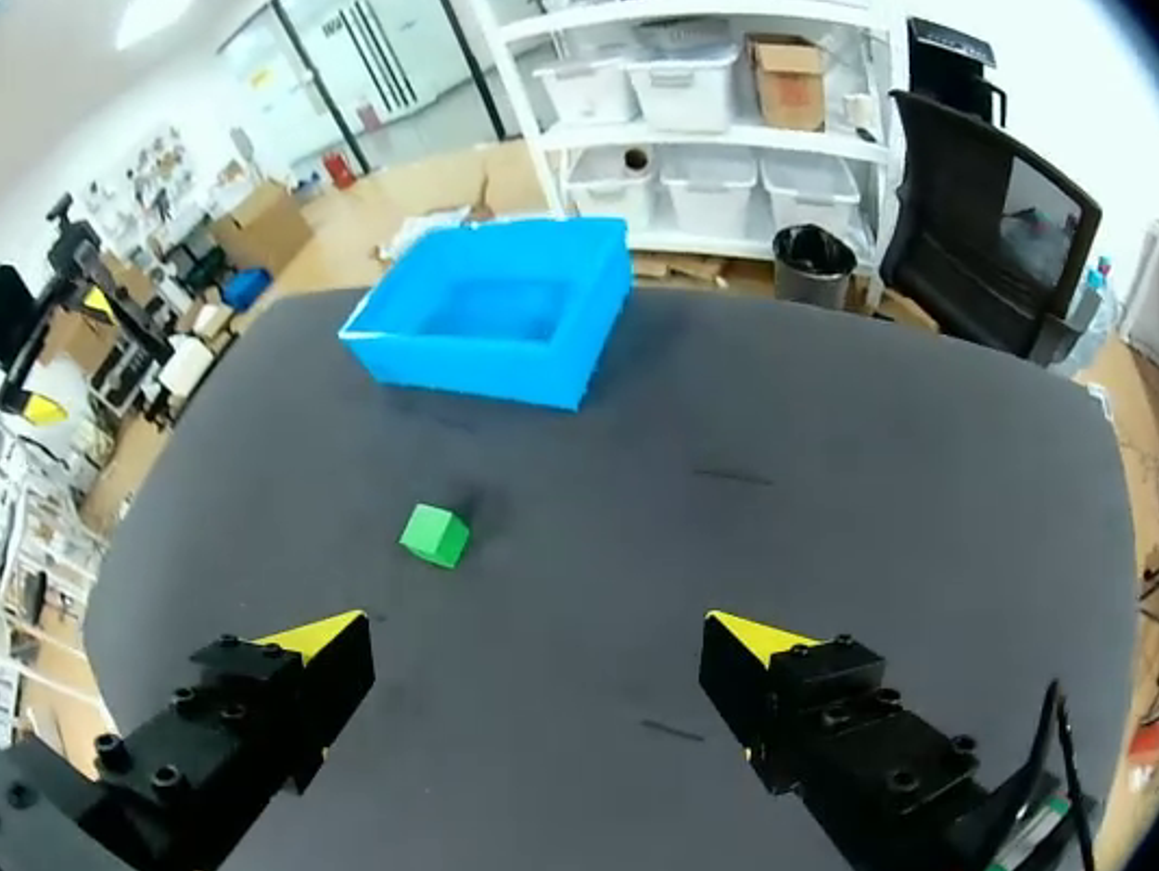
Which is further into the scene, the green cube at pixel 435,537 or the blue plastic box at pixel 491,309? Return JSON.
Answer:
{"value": "blue plastic box"}
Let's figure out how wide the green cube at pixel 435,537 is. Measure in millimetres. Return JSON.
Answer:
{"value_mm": 40}
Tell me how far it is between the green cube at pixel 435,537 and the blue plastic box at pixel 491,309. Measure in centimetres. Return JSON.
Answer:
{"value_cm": 25.2}
